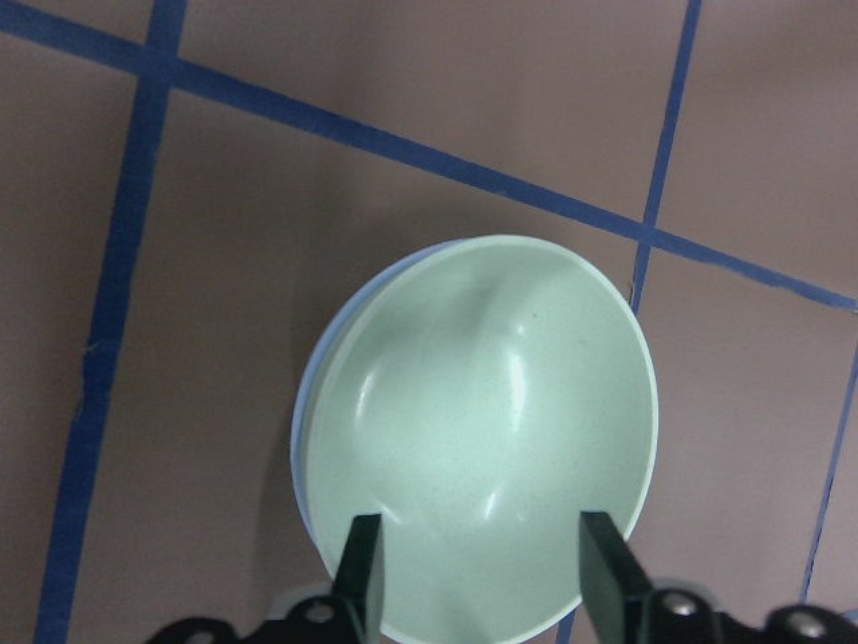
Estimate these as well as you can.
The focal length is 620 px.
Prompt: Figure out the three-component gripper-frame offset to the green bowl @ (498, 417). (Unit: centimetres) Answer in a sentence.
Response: Go 1.6 cm to the right, 0.3 cm up and 11.7 cm forward.

